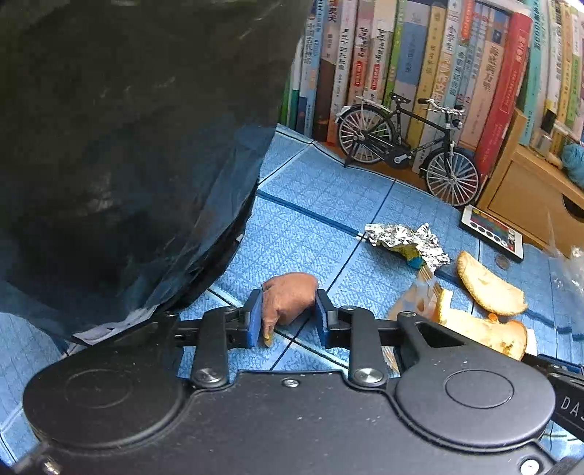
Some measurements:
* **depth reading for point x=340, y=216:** 9.4 inches.
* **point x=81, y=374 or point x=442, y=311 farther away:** Point x=442, y=311.
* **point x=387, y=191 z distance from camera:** 10.7 inches.
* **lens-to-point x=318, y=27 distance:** 10.0 inches.
